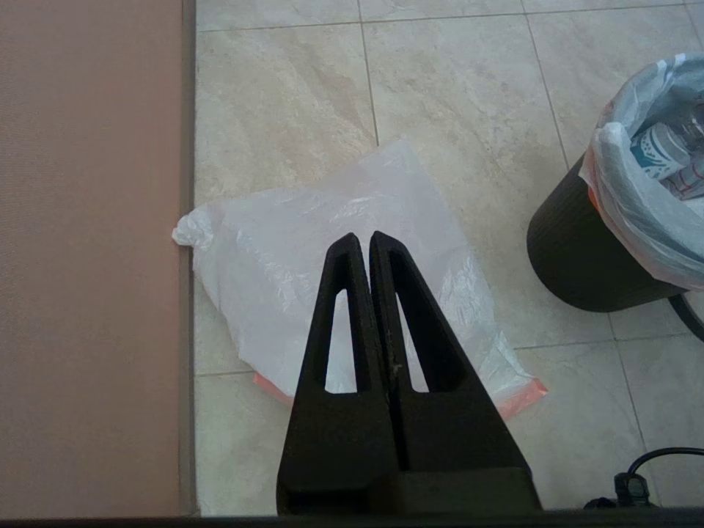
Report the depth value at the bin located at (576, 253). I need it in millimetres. 612 millimetres
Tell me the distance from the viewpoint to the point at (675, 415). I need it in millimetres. 693 millimetres
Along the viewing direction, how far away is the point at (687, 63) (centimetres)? 53.6 centimetres
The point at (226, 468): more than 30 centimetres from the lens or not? yes
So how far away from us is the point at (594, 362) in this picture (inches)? 27.8 inches
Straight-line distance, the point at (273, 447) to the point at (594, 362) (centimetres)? 47.0 centimetres
